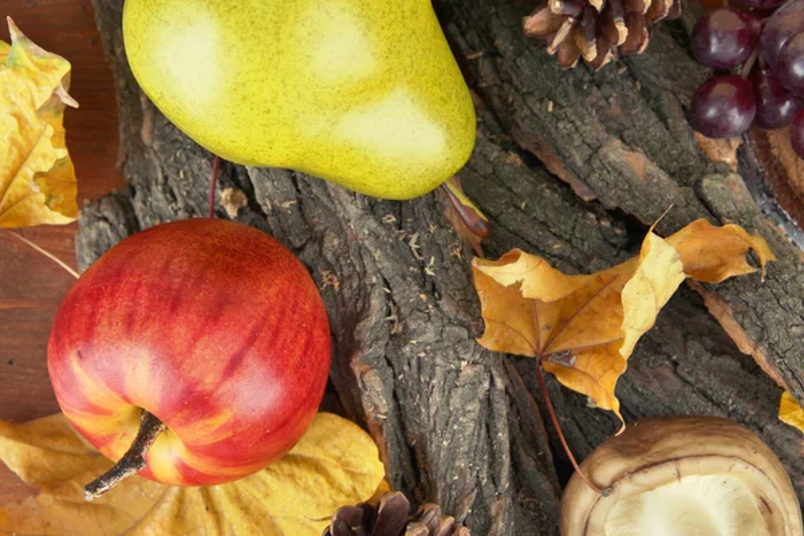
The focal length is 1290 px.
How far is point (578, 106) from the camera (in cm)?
37.7
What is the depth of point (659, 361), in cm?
37.8
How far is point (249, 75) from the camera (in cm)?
32.3
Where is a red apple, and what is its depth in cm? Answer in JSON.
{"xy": [193, 350], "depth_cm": 32.7}
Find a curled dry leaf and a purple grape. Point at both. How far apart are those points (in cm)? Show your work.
Curled dry leaf: pixel (599, 303), depth ≈ 36.4 cm
Purple grape: pixel (725, 38), depth ≈ 37.0 cm
Offset across the image ≈ 8.4 cm
Depth offset = 37.0 - 36.4 = 0.6 cm
Straight-line distance = √(offset across the image² + depth offset²) = √(8.4² + 0.6²) = 8.4 cm
